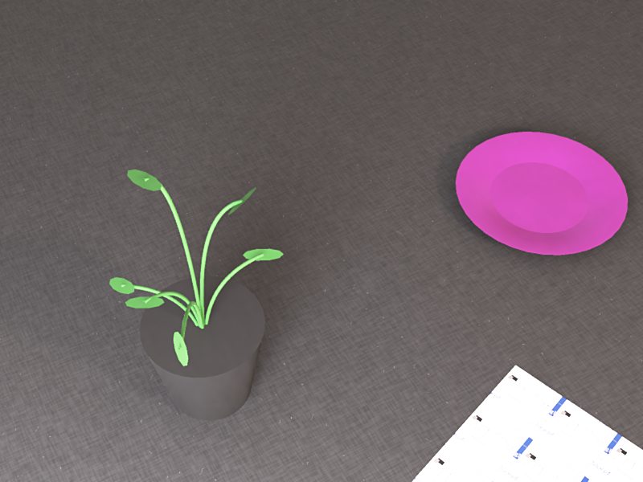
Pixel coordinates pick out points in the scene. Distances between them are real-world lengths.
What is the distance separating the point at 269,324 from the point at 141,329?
21.9 cm

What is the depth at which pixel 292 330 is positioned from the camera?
50.37 inches

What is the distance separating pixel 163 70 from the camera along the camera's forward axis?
1.629 m

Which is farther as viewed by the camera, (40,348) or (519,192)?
(519,192)

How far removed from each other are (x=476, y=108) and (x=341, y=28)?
11.92 inches

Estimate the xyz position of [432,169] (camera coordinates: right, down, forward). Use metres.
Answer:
(0.171, -0.109, 1.479)

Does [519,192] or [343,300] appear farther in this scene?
[519,192]

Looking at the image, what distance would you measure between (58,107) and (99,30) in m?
0.206

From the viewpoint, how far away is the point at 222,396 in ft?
3.717

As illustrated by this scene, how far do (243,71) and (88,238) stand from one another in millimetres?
426

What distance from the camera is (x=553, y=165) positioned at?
4.862ft

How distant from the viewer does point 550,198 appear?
1435mm

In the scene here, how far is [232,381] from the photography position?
1112 mm

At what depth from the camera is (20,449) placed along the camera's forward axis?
1161mm

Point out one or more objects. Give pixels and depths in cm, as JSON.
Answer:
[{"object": "plate", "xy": [542, 193], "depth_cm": 144.3}]

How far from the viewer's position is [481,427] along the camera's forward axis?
118.6 centimetres

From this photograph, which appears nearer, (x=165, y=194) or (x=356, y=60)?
(x=165, y=194)

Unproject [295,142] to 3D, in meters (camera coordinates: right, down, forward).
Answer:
(-0.041, -0.155, 1.516)
